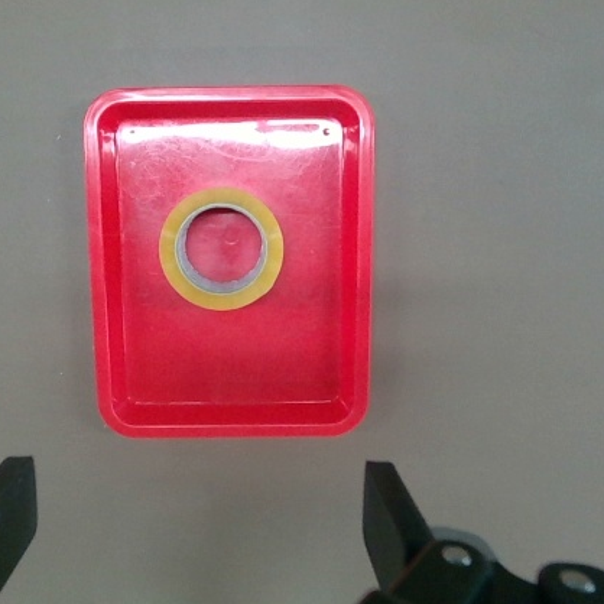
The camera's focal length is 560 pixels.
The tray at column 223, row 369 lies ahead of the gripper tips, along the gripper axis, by 398 millimeters.
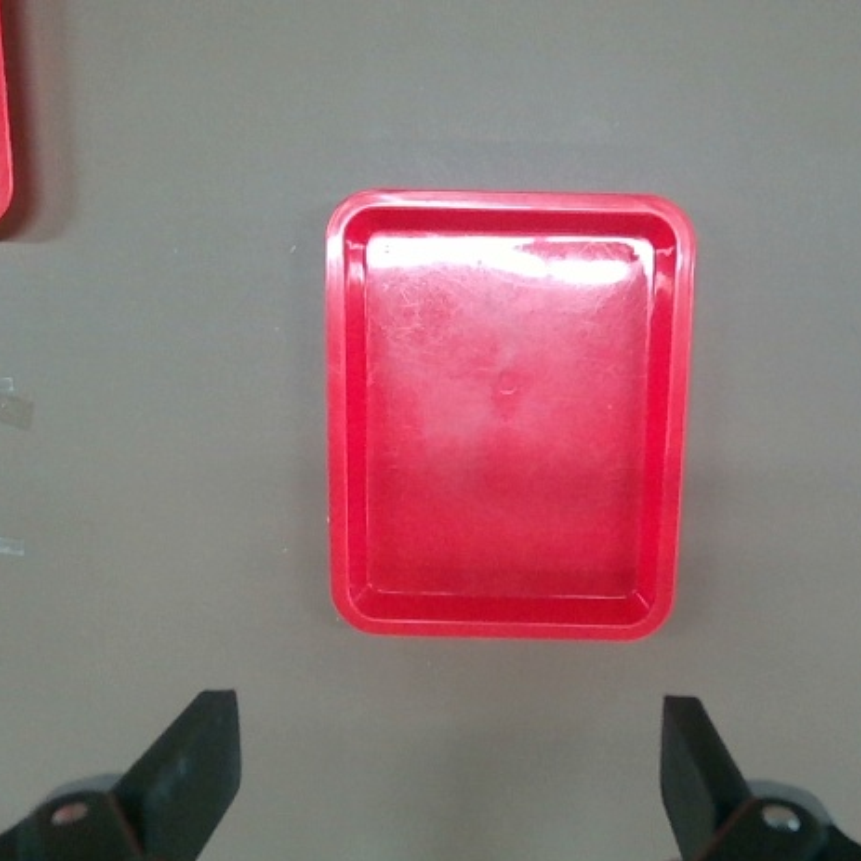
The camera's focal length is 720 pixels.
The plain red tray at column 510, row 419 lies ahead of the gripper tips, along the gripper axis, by 403 millimeters.
